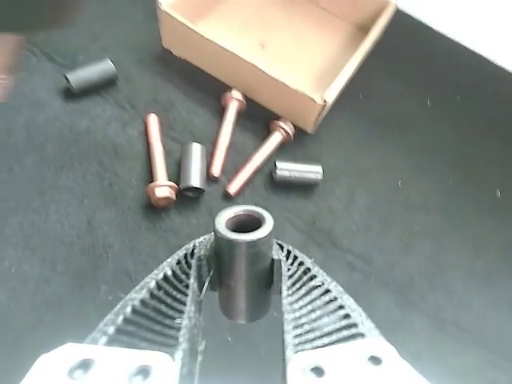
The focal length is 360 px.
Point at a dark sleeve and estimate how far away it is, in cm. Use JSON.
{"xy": [244, 272], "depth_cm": 11.6}
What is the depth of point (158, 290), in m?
0.10
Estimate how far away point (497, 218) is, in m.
0.31
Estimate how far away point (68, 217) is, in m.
0.25
